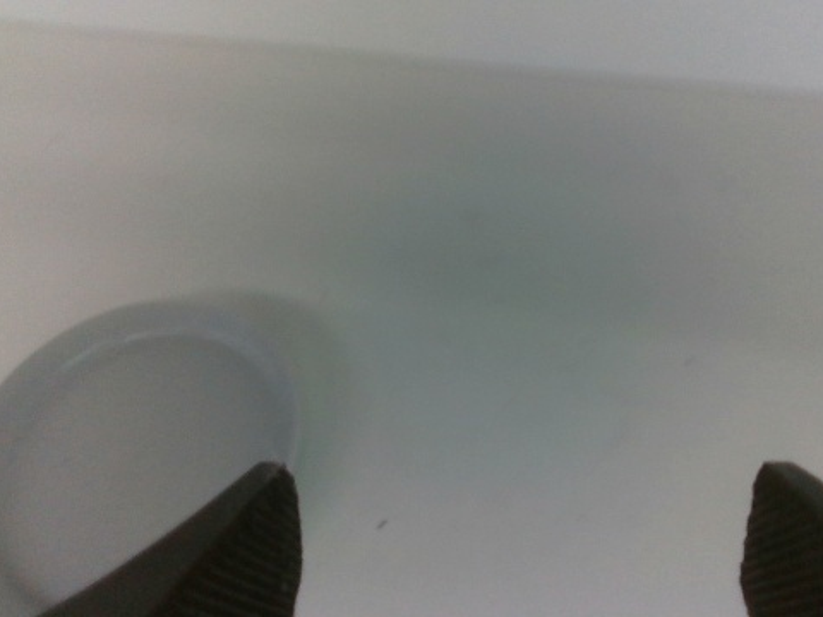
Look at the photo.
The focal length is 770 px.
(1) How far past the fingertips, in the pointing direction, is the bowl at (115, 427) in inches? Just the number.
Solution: 11.7
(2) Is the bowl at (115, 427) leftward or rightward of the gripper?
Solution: left
